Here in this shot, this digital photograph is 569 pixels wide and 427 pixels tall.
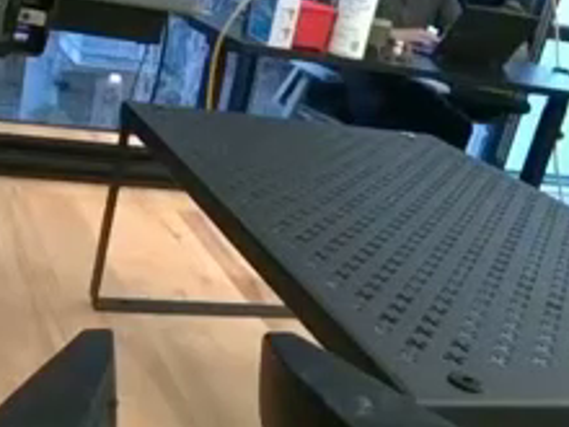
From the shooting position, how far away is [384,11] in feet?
9.479

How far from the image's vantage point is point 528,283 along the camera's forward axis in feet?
1.135

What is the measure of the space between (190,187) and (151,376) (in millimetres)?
135

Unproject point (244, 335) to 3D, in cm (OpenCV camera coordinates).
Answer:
(-2.8, 8.0, 55.6)

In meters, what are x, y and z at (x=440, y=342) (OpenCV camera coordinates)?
(0.047, 0.040, 0.273)

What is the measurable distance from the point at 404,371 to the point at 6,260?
39.2cm

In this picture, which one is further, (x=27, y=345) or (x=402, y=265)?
(x=27, y=345)

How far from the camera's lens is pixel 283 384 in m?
0.095

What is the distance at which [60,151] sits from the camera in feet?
2.575

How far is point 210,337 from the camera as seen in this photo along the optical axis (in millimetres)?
540

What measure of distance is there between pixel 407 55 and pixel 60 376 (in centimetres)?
273.9

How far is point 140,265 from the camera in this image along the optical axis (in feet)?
2.042

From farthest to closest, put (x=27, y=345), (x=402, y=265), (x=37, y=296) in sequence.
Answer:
(x=37, y=296)
(x=27, y=345)
(x=402, y=265)

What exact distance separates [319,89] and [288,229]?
2557mm

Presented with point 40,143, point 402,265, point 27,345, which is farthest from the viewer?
point 40,143

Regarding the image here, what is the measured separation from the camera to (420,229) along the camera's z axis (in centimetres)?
38.7

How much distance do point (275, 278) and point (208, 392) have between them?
0.194 meters

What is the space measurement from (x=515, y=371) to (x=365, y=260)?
7.9 centimetres

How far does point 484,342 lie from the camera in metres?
0.281

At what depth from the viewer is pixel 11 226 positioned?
0.627 m

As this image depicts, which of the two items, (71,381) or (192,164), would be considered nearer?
(71,381)

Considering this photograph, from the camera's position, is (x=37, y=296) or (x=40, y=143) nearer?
(x=37, y=296)

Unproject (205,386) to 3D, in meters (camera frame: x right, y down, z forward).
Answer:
(-0.047, 0.100, 0.483)
